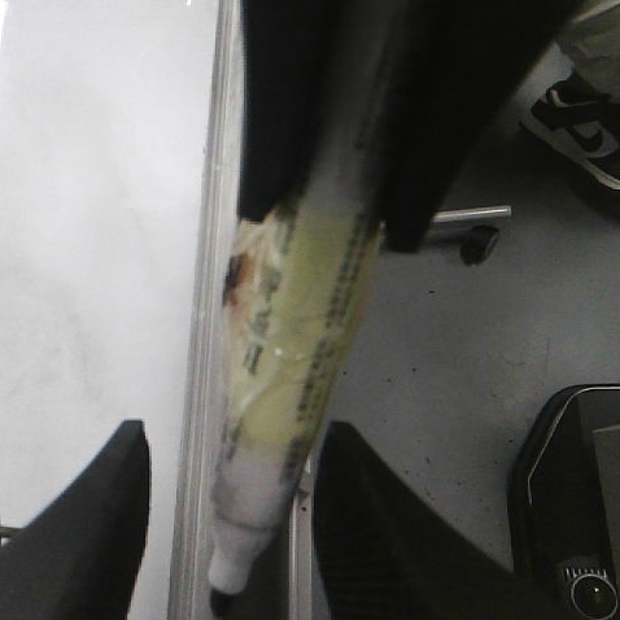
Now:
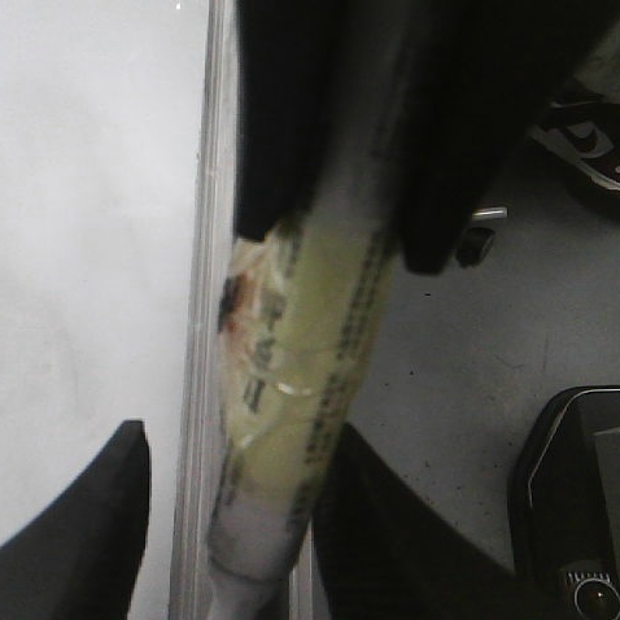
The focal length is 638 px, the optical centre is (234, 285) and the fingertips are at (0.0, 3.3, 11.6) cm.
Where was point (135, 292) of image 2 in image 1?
[142, 280]
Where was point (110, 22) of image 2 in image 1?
[121, 20]
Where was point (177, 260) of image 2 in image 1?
[182, 250]
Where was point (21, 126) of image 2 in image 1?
[31, 120]
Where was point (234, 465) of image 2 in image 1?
[235, 423]
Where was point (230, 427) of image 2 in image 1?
[231, 389]
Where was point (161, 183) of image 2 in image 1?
[169, 177]
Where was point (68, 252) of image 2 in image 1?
[78, 241]
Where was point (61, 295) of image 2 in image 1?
[72, 281]
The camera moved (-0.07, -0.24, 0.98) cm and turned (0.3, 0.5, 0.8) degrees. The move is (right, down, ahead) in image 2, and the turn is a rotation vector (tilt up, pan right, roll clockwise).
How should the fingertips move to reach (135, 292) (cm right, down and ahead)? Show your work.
In image 1: (142, 280)
Lens distortion: small
Without the rotation = (142, 280) rotated by (-0.3, -0.5, -0.8) degrees = (136, 285)
Shift in y = 285 − 292 = -7 px, too small to triangulate
Depth ≈ 24.7 cm
Right of the camera = (x − centre x) × depth ÷ focal length = (135 − 234) × 24.7 ÷ 638 = -3.8 cm
Down from the camera = (y − centre y) × depth ÷ focal length = (292 − 285) × 24.7 ÷ 638 = 0.3 cm
From the fingertips = (right, down, depth) − fingertips = (-3.8, 0.3, 24.7) − (0.0, 3.3, 11.6) = (-3.8, -3.0, 13.1) cm
Is that point where the fingertips would close? no
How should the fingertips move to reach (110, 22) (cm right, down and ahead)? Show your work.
In image 1: (121, 20)
Lens distortion: small
Without the rotation = (121, 20) rotated by (-0.3, -0.5, -0.8) degrees = (112, 25)
Shift in y = 25 − 22 = 3 px, too small to triangulate
Depth ≈ 28.0 cm
Right of the camera = (x − centre x) × depth ÷ focal length = (110 − 234) × 28.0 ÷ 638 = -5.4 cm
Down from the camera = (y − centre y) × depth ÷ focal length = (22 − 285) × 28.0 ÷ 638 = -11.5 cm
From the fingertips = (right, down, depth) − fingertips = (-5.4, -11.5, 28.0) − (0.0, 3.3, 11.6) = (-5.4, -14.8, 16.4) cm
Is that point where the fingertips would close? no
